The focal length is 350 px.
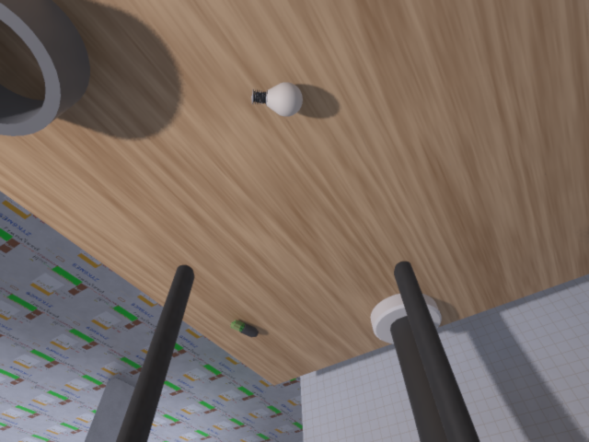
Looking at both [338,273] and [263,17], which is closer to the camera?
[263,17]

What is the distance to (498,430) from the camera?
1.571 feet

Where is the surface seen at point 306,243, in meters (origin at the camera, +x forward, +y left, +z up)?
(0.396, -0.014, -0.025)

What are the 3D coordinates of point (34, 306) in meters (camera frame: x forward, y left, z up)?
(1.731, 1.276, -0.418)

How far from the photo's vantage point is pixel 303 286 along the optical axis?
44.1 cm

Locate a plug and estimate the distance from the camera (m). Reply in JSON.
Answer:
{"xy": [244, 329], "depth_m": 0.472}

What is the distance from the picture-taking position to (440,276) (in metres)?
0.439

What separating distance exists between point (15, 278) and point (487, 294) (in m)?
1.915

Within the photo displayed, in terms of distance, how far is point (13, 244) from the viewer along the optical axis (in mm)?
1483

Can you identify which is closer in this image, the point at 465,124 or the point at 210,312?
the point at 465,124

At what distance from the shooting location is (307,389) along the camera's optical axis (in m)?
0.678

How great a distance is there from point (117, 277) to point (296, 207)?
1531 millimetres

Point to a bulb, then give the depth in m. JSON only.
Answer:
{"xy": [281, 98], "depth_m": 0.270}

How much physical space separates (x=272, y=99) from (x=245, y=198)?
11.3cm

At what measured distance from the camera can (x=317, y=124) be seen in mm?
310

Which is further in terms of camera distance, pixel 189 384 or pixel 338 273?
pixel 189 384

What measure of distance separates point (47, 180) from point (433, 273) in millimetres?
430

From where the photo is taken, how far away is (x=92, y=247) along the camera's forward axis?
38.8 cm

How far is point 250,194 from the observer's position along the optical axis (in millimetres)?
353
